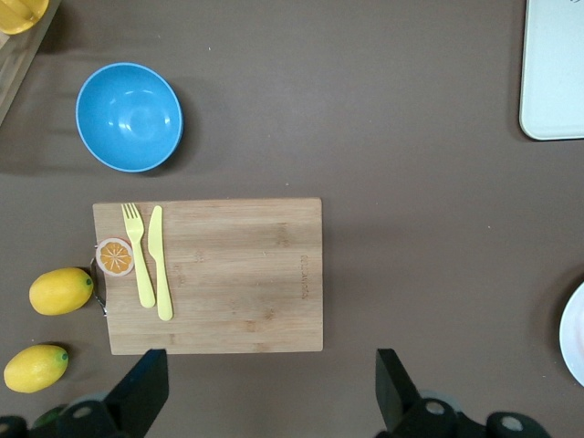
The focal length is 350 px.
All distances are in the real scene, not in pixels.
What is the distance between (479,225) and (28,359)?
694 millimetres

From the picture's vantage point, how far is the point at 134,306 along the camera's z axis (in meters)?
0.532

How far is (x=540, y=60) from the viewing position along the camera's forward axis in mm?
483

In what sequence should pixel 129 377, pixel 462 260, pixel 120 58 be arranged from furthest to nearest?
pixel 462 260 > pixel 120 58 > pixel 129 377

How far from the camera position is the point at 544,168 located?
511 millimetres

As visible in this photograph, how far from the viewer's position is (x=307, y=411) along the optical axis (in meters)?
0.578

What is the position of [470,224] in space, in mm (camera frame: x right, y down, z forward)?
(262, 2, 525)

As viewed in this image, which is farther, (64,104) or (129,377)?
(64,104)

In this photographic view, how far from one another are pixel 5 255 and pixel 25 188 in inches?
4.31

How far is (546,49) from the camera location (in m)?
0.481

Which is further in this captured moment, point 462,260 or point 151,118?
point 462,260

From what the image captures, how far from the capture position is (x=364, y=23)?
47.8 centimetres

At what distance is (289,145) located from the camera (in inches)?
19.93

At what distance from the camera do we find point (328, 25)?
479 mm

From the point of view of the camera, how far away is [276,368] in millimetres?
564

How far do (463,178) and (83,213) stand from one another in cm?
56.2

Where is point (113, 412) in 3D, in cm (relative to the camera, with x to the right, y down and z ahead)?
(-5.7, 6.0, 11.1)

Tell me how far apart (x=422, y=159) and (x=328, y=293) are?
0.243 metres

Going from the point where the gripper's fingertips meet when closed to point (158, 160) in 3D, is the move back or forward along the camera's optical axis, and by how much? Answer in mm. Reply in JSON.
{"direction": "forward", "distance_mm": 307}

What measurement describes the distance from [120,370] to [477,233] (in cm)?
59.8

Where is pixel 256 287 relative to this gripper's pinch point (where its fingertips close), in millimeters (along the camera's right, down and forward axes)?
(-46, 35, 364)

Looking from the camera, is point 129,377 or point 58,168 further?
point 58,168

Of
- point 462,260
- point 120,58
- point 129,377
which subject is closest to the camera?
point 129,377

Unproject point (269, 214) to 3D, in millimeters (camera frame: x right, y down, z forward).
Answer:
(-36, -12, 509)

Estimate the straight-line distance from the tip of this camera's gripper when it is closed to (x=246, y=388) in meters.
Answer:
0.460

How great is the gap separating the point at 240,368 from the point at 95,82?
0.459 m

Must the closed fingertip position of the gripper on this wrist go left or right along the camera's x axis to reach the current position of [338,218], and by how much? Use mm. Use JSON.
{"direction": "right", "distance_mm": 75}
